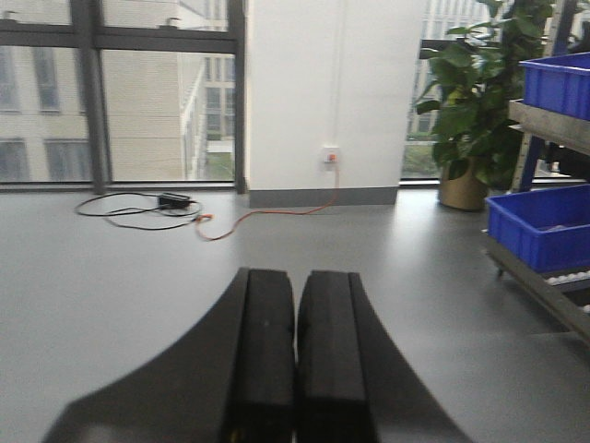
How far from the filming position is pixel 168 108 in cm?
272.7

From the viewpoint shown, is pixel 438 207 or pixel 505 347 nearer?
pixel 505 347

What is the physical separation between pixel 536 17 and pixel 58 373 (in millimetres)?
2549

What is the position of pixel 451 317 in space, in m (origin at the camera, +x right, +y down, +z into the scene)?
(0.616, 0.428, 1.694)

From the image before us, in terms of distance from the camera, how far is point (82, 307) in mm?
1659

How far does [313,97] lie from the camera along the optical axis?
2.510 m

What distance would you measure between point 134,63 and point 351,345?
2798 millimetres

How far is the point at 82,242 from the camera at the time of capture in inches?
83.59

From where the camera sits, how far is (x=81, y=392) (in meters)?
1.319

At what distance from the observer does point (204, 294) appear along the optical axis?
1.762 m

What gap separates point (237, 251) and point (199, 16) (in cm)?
139.9

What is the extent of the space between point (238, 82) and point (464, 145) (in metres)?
1.312

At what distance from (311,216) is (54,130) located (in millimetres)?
1580

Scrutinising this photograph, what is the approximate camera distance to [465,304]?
1776 mm

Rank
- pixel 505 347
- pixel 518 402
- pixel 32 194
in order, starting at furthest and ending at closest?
pixel 32 194 > pixel 505 347 > pixel 518 402

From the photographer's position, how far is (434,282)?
191.0cm

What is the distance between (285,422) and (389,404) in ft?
0.059

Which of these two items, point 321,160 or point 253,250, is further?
point 321,160

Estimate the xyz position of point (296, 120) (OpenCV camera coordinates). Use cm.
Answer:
(6.6, -44.8, 252.5)

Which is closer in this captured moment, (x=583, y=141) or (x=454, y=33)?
(x=583, y=141)

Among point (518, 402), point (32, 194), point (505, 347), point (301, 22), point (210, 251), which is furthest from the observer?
point (32, 194)

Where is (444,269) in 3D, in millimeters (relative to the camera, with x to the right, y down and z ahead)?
(709, 300, 2024)

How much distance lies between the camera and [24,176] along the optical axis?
2.716 meters
